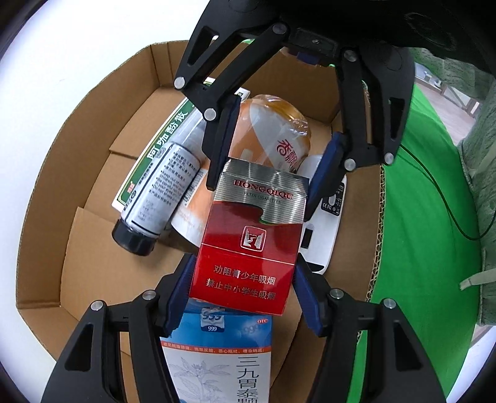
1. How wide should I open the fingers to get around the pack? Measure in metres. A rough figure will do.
Roughly 0.05 m.
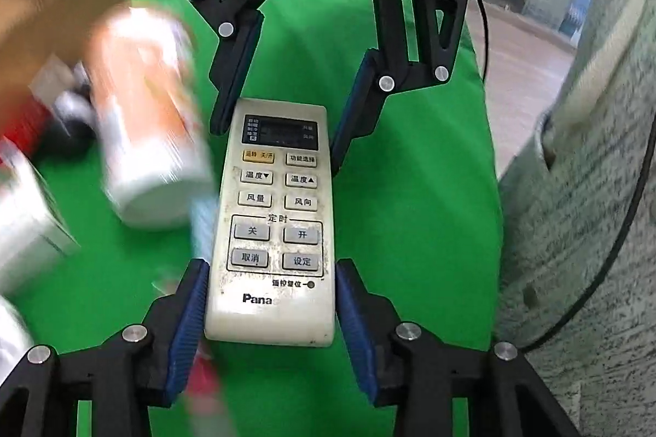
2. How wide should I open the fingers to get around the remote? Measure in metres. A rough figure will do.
Roughly 0.03 m.
